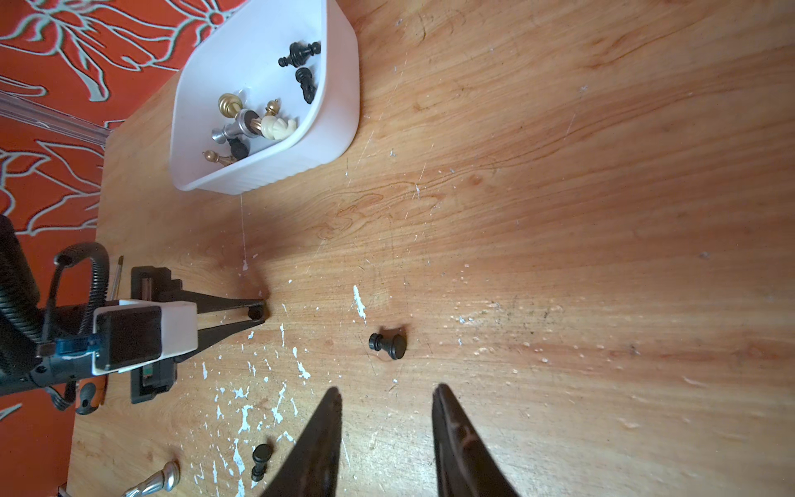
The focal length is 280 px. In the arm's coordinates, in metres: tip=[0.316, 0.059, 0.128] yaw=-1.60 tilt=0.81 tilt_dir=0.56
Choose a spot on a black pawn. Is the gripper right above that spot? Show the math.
Black pawn: pixel (393, 344)
Where the gripper would land: (475, 349)
Error right in the picture: about -0.056 m
Error up in the picture: about -0.001 m
Picture right, in the arm's axes = (cos(yaw), sin(yaw)) = (cos(-1.60), sin(-1.60)) = (-0.029, -1.000)
Picture up, in the arm's axes = (-sin(yaw), cos(yaw)) = (1.000, -0.029)
Move = error right * picture right + error up * picture up = -0.056 * (-0.029, -1.000) + (-0.001) * (1.000, -0.029) = (0.001, 0.056) m
Target = tip + move = (0.316, 0.059) + (0.001, 0.056) = (0.317, 0.115) m
Length of the move = sqrt(0.001^2 + 0.056^2) = 0.056 m
Lined up (within 0.02 m)? 0.056 >= 0.02, so no
